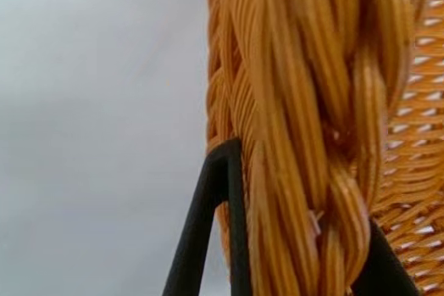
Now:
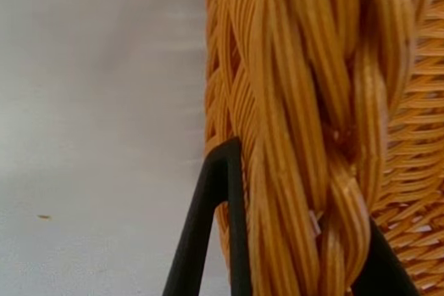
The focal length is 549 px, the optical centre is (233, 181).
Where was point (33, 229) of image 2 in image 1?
[1, 254]
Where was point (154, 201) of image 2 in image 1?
[81, 242]
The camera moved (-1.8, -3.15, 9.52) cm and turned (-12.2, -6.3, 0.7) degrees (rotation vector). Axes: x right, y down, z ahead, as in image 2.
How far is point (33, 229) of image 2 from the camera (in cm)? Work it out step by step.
Match in image 1: (1, 254)
Lens distortion: small
Corrected for the turn = (1, 254) rotated by (12.2, 6.3, -0.7) degrees = (71, 138)
Shift in y = 138 - 229 = -91 px
Pixels from centre = 138 - 181 = -43 px
Depth = (focal length * move down - pixels from centre * move ahead) / shift = (549 * (-3.15) - (-43) * 9.52) / (-91) = (-1729.35 - (-409.36)) / (-91) = -1319.99 / (-91) = 14.5 cm
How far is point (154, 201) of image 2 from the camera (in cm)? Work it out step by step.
Match in image 1: (81, 242)
Lens distortion: small
Corrected for the turn = (81, 242) rotated by (12.2, 6.3, -0.7) degrees = (145, 126)
Shift in y = 126 - 201 = -75 px
Pixels from centre = 126 - 181 = -55 px
Depth = (focal length * move down - pixels from centre * move ahead) / shift = (549 * (-3.15) - (-55) * 9.52) / (-75) = (-1729.35 - (-523.6)) / (-75) = -1205.75 / (-75) = 16.1 cm
